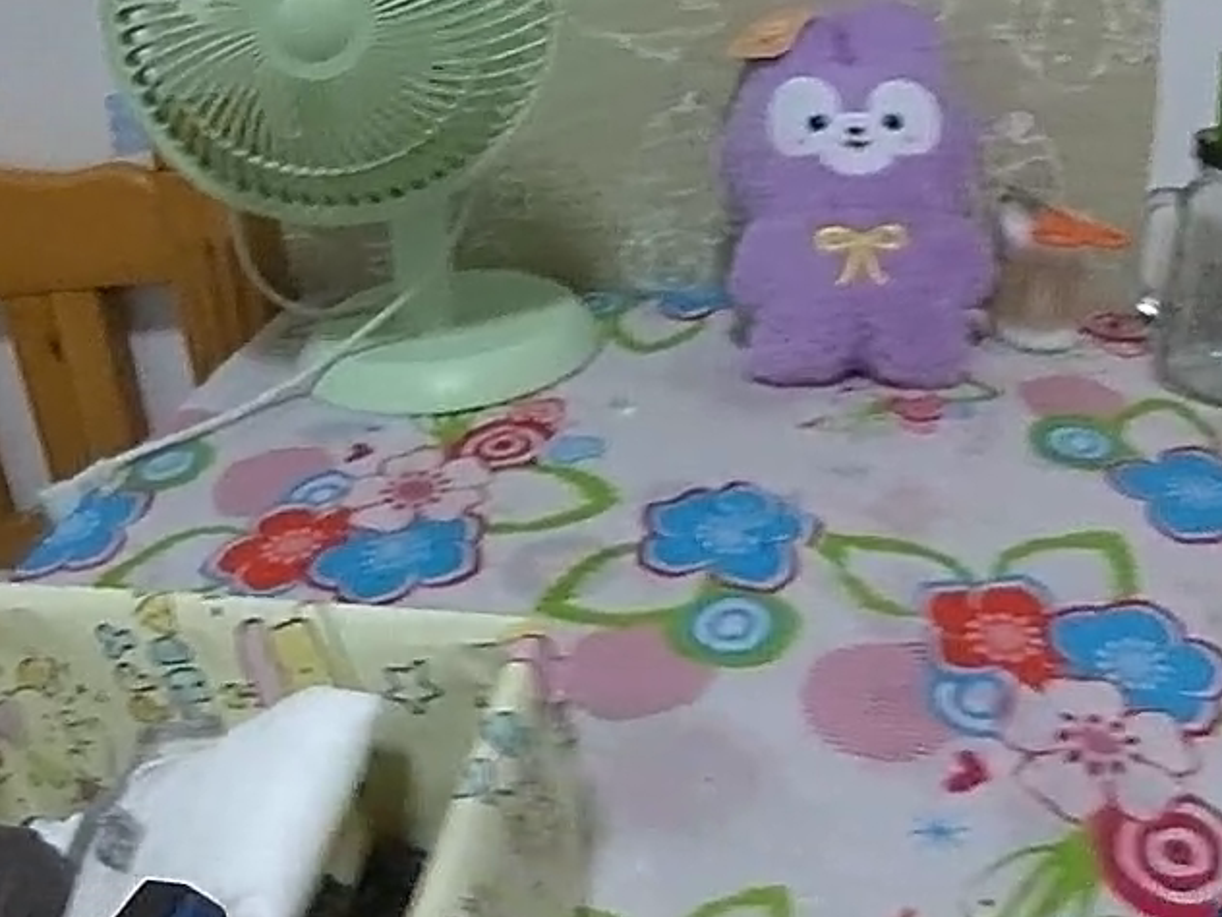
Q1. If the green desk fan were slid sideways to the farther side edge of the photo, which edge would it reach, right or left?
A1. right

Q2. Cropping away the upper part of the picture bit by bit, which of the green desk fan or the purple plush toy is the last to remain?
A2. the purple plush toy

Q3. If this photo were mirrored horizontally, would the purple plush toy appear to the left or right of the green desk fan?
A3. left

Q4. After rotating the image 180 degrees, would the green desk fan be shown higher than the purple plush toy?
A4. no

